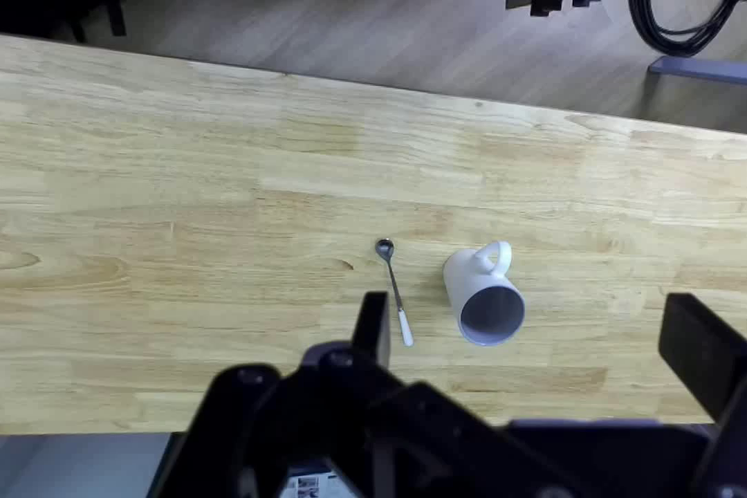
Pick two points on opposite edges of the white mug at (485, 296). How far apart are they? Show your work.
True size ≈ 12.8 cm
Edge pixels: (474, 250), (497, 344)
Apparent size = √((497 - 474)² + (344 - 250)²) = 97 px
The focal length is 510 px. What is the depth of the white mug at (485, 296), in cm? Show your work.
Distance from the camera = focal length · true size / apparent size = 510 · 12.8 / 97 = 67.3 cm
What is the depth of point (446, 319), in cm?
74.5
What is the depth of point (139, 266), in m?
0.63
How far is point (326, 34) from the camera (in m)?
1.24
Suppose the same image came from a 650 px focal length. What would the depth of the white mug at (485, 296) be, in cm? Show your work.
Distance from the camera = focal length · true size / apparent size = 650 · 12.8 / 97 = 85.8 cm
